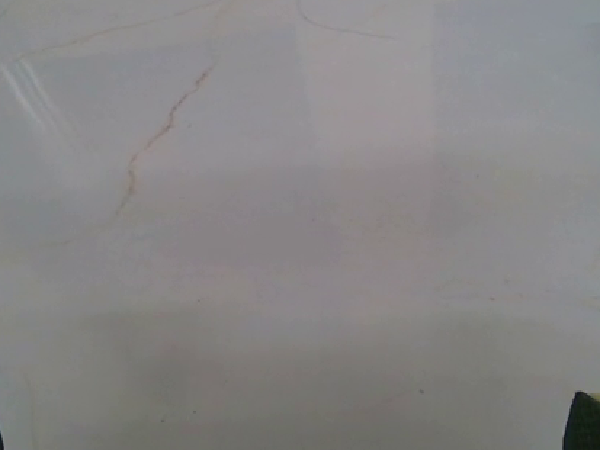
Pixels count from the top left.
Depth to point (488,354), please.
17.2 cm
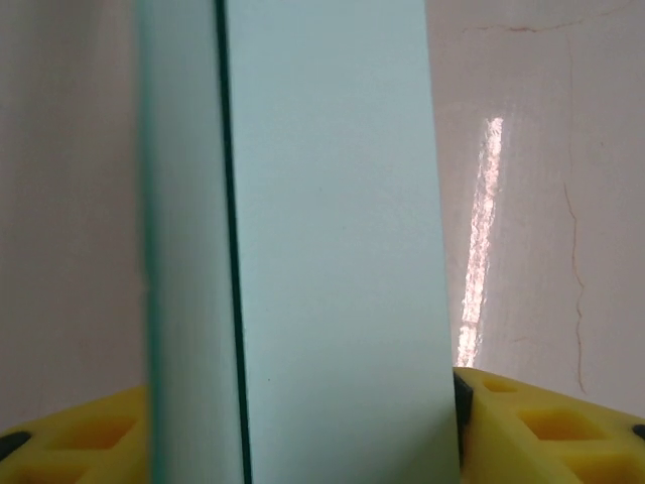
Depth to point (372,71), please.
7.5 cm
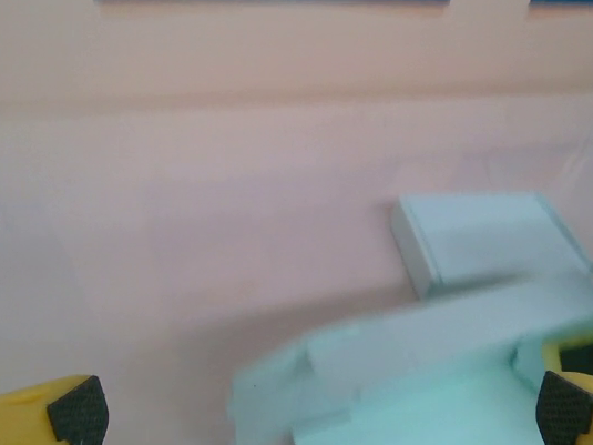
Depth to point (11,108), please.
51.1 cm
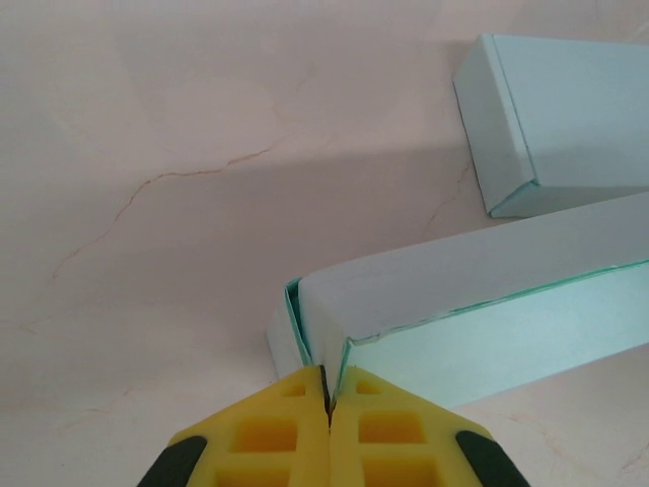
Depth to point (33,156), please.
20.4 cm
